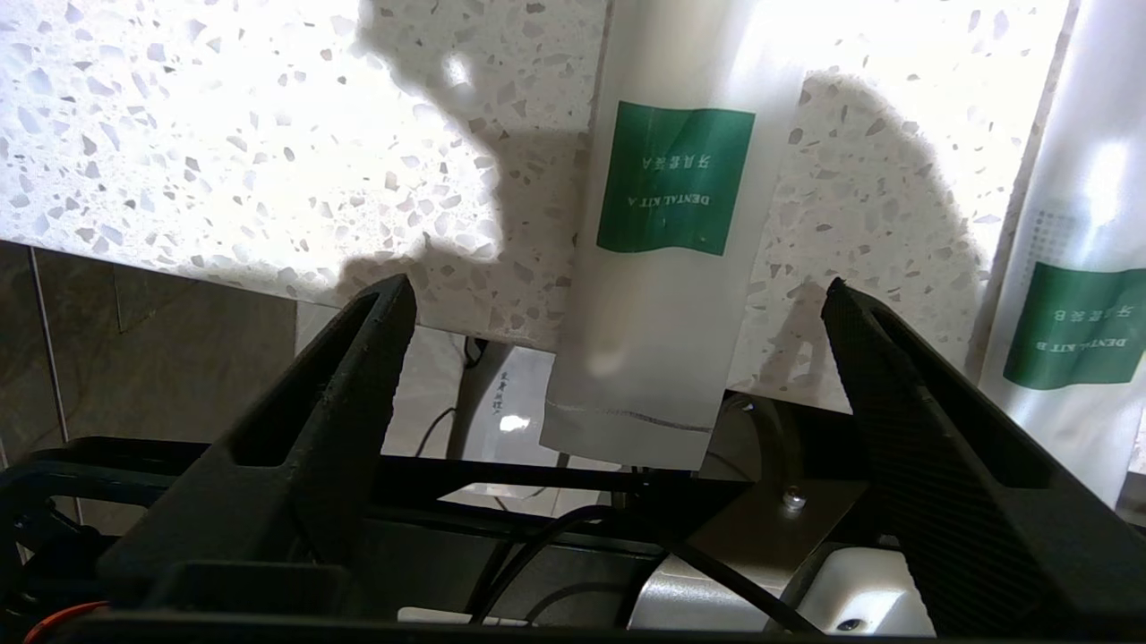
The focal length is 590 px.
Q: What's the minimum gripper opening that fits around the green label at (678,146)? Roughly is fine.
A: Approximately 3 centimetres
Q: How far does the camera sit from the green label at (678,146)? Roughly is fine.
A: Approximately 11 centimetres
